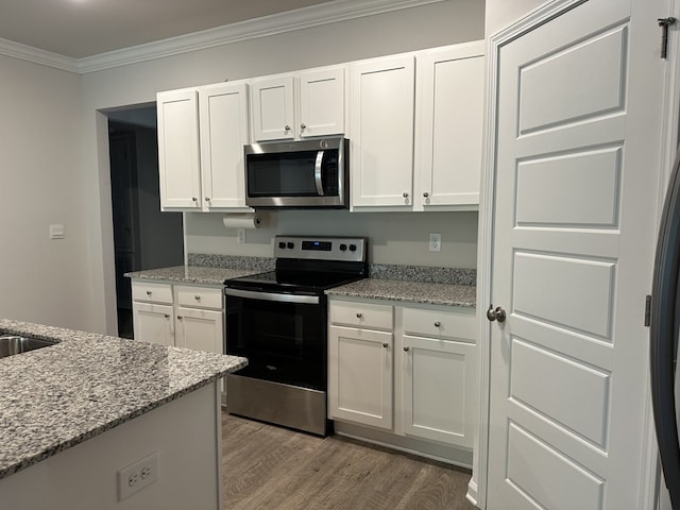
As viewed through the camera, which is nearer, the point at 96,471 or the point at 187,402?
the point at 96,471

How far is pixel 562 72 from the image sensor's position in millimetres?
1606

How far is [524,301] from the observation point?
1833 millimetres

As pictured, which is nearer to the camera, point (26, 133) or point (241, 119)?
point (241, 119)

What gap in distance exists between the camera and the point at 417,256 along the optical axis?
3000 mm

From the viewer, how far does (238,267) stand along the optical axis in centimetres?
371

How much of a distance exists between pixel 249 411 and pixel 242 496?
82 cm

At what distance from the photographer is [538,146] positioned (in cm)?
173

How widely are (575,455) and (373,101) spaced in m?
1.99

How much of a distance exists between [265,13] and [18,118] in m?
2.27

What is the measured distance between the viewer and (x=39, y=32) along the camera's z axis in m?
3.51

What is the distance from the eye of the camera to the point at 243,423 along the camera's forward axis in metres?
3.05

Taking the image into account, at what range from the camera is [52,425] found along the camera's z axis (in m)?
0.99

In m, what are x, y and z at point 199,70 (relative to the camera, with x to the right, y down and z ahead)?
(-1.09, -1.43, 3.68)

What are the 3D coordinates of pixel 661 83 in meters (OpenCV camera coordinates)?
(0.86, -0.46, 1.26)

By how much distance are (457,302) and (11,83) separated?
12.7ft

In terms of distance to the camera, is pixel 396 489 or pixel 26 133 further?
pixel 26 133

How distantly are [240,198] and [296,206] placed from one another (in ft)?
1.62

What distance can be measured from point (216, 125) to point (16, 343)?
6.32ft

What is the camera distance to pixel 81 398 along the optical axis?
113 cm

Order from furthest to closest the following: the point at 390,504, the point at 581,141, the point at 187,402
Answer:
the point at 390,504
the point at 581,141
the point at 187,402

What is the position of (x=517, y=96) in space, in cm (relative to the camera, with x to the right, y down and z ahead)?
(68, -61, 182)

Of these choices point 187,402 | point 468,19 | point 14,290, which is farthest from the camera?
point 14,290
